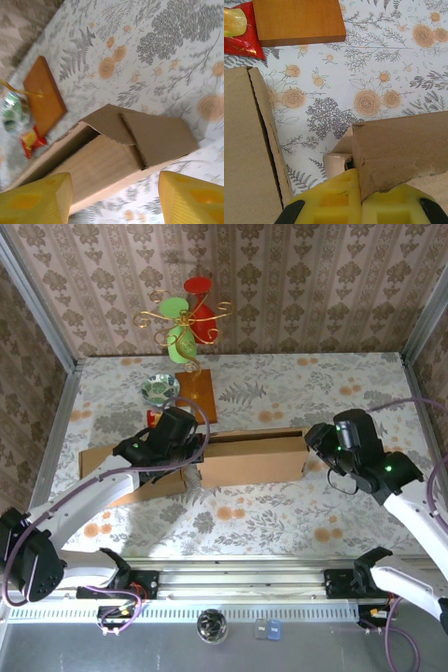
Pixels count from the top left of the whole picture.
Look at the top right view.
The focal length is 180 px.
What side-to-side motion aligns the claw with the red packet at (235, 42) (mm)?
155 millimeters to the left
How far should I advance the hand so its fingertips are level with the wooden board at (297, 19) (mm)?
About 215 millimeters
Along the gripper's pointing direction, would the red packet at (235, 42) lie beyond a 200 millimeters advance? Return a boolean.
False
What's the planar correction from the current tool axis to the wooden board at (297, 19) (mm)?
89 millimeters to the left; 79 millimeters up
